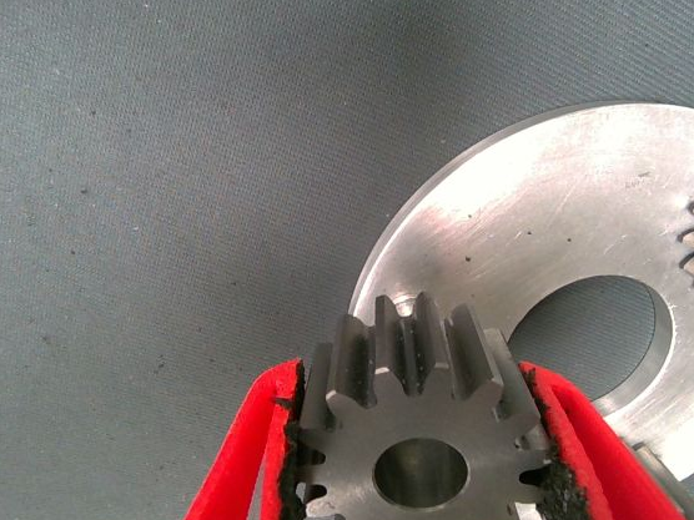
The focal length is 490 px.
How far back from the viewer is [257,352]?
138 mm

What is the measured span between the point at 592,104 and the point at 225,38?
0.088 metres

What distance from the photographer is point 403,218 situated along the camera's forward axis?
0.122 metres

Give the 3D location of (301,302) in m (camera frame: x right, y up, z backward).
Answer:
(-0.012, -0.011, -0.133)

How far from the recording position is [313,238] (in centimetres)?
12.6

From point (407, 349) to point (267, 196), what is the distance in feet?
0.190

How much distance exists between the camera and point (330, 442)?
0.247ft

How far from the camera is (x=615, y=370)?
0.492 feet

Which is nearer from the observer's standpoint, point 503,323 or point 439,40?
point 439,40

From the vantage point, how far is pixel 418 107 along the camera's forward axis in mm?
116

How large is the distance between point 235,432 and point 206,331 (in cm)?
6.5

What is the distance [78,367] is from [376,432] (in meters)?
0.100

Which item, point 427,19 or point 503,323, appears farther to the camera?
point 503,323

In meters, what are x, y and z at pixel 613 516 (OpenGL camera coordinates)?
(0.036, -0.034, -0.063)

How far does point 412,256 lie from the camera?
0.125 meters

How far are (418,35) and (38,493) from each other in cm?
17.1

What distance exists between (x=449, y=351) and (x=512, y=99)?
6.8 cm

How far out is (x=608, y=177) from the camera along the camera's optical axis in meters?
0.119

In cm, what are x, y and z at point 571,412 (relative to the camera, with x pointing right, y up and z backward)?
(3.7, -2.5, -7.8)

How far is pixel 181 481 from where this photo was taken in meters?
0.155

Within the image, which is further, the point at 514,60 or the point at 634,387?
the point at 634,387
